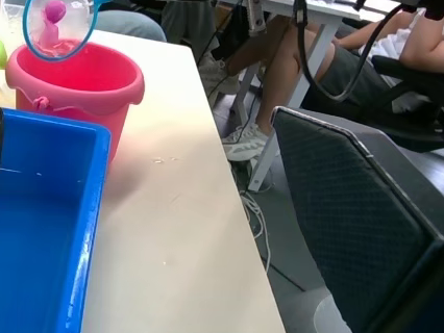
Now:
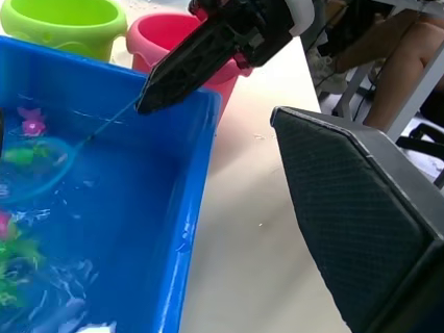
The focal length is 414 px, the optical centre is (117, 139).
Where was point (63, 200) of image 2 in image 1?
out of view
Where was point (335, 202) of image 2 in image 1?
on the gripper
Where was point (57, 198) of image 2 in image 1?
out of view
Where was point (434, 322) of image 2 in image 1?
on the gripper
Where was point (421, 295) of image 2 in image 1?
on the gripper
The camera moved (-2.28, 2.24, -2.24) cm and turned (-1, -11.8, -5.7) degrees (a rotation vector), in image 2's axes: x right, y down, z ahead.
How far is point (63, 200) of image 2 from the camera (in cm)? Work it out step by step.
Same point in image 1: out of view, so can't triangulate
Depth by eye ≈ 26.7 cm
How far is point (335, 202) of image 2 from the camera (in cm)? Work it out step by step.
Same point in image 1: it moves with the camera, so can't triangulate
Depth by eye ≈ 7.4 cm
